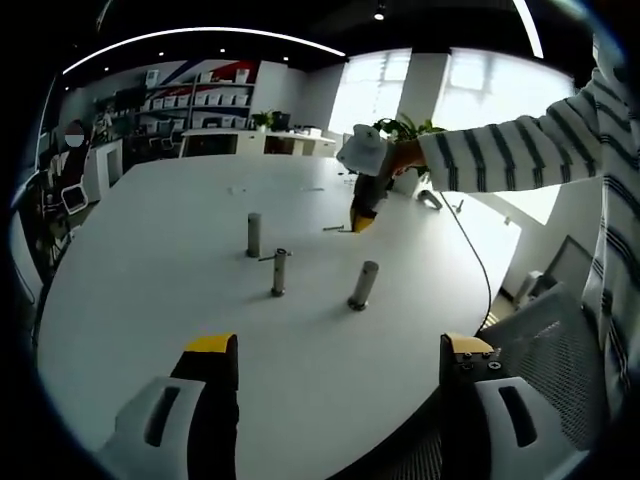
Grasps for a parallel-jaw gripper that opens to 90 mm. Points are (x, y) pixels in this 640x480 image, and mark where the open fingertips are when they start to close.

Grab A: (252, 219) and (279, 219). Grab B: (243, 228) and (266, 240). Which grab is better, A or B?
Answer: B

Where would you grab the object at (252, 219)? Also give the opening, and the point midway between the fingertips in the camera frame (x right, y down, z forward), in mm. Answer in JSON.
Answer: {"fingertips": [[241, 234], [267, 234]], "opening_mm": 40, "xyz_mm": [-120, -15, 298]}

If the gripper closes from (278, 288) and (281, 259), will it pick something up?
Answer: Yes

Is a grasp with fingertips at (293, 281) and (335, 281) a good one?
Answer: No

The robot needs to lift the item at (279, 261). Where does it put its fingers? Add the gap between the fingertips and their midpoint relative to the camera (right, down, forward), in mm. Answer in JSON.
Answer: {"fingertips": [[271, 265], [289, 279]], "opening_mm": 31, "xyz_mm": [-66, 33, 245]}

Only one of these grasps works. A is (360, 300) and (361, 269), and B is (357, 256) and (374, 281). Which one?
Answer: A

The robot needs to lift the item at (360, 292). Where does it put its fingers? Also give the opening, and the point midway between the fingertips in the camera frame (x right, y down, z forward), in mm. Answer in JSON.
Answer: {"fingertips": [[345, 282], [380, 285]], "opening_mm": 46, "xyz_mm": [35, 48, 257]}

